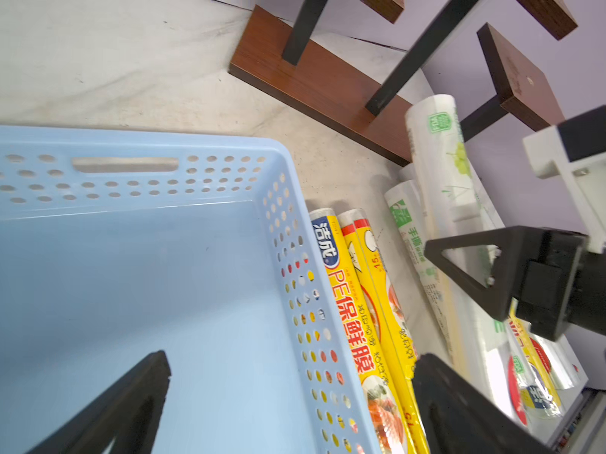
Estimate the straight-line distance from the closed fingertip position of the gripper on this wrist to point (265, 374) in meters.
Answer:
0.162

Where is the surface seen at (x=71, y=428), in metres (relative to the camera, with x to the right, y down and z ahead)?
(-0.055, 0.045, 0.059)

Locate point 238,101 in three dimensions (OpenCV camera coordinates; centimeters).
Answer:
(-8.7, -15.9, 34.1)

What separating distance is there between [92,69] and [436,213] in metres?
0.391

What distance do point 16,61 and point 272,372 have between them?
37.3cm

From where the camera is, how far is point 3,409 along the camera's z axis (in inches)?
6.24

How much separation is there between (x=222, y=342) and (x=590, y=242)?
28.9cm

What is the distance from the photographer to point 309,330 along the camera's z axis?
22.7 centimetres

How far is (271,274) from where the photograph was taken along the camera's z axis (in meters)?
0.272

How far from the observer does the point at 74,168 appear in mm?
179

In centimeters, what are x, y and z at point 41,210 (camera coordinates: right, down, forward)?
(-20.8, -1.2, 19.5)

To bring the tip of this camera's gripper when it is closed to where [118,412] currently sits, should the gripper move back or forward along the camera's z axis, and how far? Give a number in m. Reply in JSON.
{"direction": "back", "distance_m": 0.029}

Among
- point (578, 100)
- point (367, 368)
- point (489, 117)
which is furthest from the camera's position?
point (578, 100)

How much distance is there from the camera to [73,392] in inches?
6.90

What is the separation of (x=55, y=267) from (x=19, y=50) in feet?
0.715

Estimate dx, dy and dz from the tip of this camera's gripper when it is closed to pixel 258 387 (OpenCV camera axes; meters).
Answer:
(-0.037, 0.085, 0.132)

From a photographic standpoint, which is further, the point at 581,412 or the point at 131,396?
the point at 581,412

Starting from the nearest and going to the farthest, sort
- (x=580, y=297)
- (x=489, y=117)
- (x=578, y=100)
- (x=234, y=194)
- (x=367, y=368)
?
(x=580, y=297)
(x=367, y=368)
(x=234, y=194)
(x=489, y=117)
(x=578, y=100)

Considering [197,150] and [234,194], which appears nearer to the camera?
[197,150]

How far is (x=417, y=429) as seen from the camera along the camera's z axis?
0.797ft

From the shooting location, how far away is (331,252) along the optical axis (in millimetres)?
277

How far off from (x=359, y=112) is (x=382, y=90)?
0.045 meters

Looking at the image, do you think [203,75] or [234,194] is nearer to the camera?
[234,194]

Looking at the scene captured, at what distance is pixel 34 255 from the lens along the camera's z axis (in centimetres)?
19.0

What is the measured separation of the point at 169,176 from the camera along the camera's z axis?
0.713 ft

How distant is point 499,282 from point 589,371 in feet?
1.658

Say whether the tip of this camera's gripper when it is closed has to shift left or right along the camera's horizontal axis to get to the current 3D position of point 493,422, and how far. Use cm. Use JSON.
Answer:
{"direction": "right", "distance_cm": 5.0}
